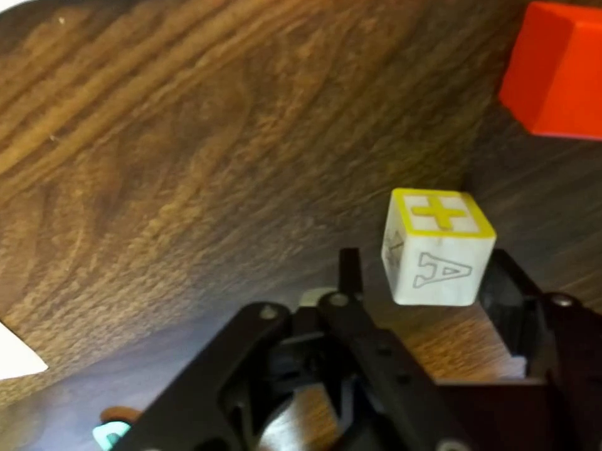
Q1. Depth ordering question: the surface at (453, 373) in front of the surface at (449, 56) relative to the camera? Return a boolean.
A1. False

Q2. Compute the norm of the vector from the surface at (449, 56) to the surface at (520, 131). Measure in centimeters. No need to be exact. Say it as you would aloud.
A2. Four centimetres

Q3. From the camera's point of view, is the surface at (92, 401) or the surface at (520, 131) farther away?
A3. The surface at (92, 401)

Q4. Work out how far the surface at (565, 193) is from the camera's viewpoint. Measure in centimeters. No need to be exact. Say it as you would aloud.
A4. Sixteen centimetres

Q5. The surface at (575, 219): more than 32 centimetres from the lens or not? Return a boolean.
A5. False

Q6. I'd like to know the distance between the surface at (565, 193) and the surface at (92, 401). Measure in centimeters. No need to be exact. Say it as you would aloud.
A6. Twenty-four centimetres

